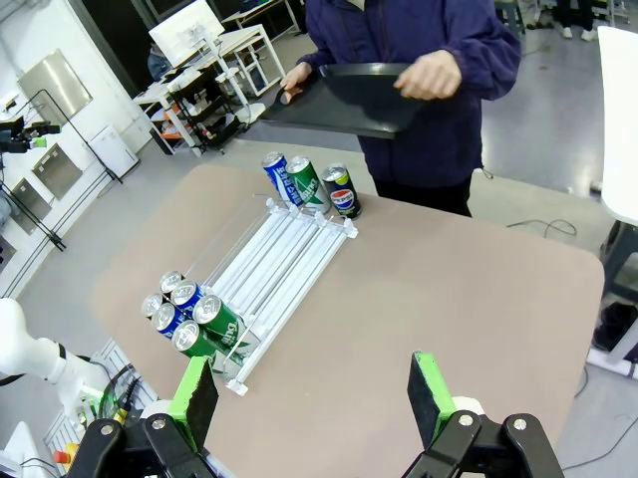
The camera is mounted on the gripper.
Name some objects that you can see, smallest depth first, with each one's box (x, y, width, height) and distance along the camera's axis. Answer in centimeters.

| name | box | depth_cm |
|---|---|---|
| green soda can | [171, 321, 72, 55] | 50.7 |
| green soda can | [192, 295, 68, 63] | 54.1 |
| blue soda can | [152, 303, 34, 37] | 55.1 |
| blue soda can | [170, 280, 34, 40] | 57.1 |
| black soda can | [321, 163, 41, 56] | 65.9 |
| green soda can | [286, 156, 45, 57] | 70.3 |
| white can rack | [185, 198, 173, 198] | 72.1 |
| blue soda can | [262, 151, 42, 55] | 74.7 |
| white computer monitor | [150, 0, 74, 67] | 237.9 |
| white desk | [134, 25, 152, 131] | 267.6 |
| white desk | [221, 0, 79, 40] | 359.1 |

